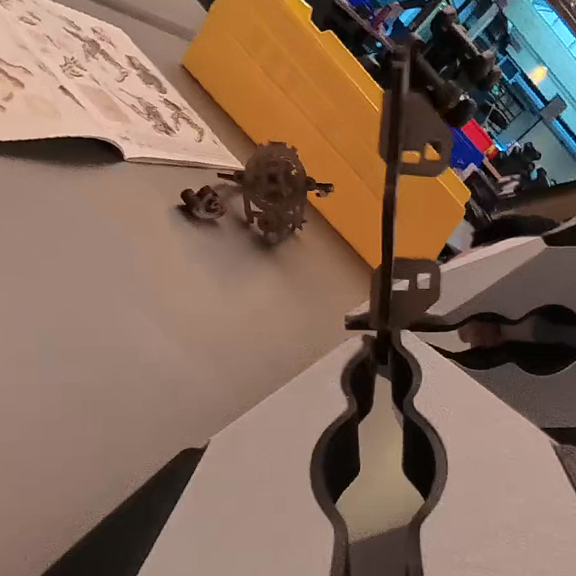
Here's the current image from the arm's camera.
Question: Estimate depth: point (86, 453).
A: 28.2 centimeters B: 19.5 centimeters
Answer: B: 19.5 centimeters

Question: Given 30 centimeters, is point (39, 397) nearer the camera than that?
A: No B: Yes
Answer: B: Yes

Question: How far off is point (567, 302) from point (79, 485)?
A: 9.7 centimeters B: 5.8 centimeters C: 27.0 centimeters D: 16.2 centimeters
Answer: D: 16.2 centimeters

Question: Could you check which is nearer to the camera, point (510, 174) or point (79, 485)?
A: point (510, 174) B: point (79, 485)
Answer: B: point (79, 485)

Question: Of point (177, 141) and point (231, 562), which one is farther from the camera?
A: point (231, 562) B: point (177, 141)
Answer: B: point (177, 141)

